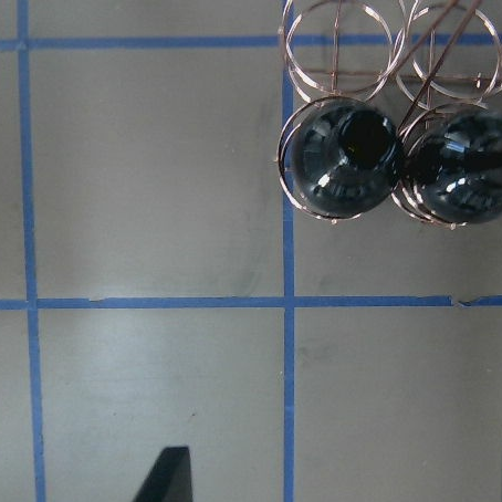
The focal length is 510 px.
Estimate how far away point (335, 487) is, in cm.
50.0
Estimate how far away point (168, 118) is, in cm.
47.0
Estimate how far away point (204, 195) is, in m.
0.48
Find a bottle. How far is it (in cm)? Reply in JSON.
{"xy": [345, 148], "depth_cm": 22.3}
